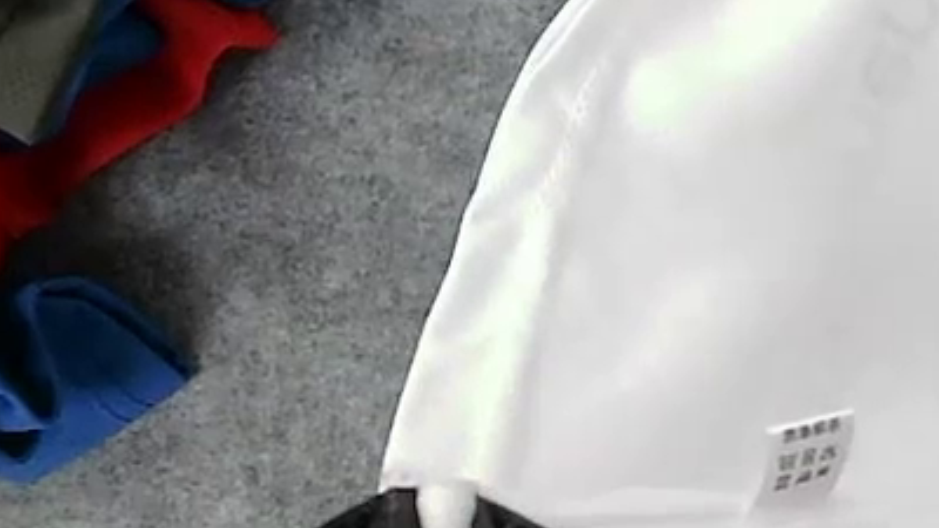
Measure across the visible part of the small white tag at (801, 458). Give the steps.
Real size ≈ 1.5 cm
Edge pixels: (769, 452), (841, 466)
Size in the image = √((841 − 769)² + (466 − 452)²) = 73 px
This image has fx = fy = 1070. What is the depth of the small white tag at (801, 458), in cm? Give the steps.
Distance from the camera = focal length × real size ÷ size in the image = 1070 × 1.5 ÷ 73 = 22.0 cm
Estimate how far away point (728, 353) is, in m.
0.212
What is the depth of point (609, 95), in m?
0.211
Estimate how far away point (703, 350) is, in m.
0.211
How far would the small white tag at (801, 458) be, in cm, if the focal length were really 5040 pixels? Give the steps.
Distance from the camera = focal length × real size ÷ size in the image = 5040 × 1.5 ÷ 73 = 103.6 cm
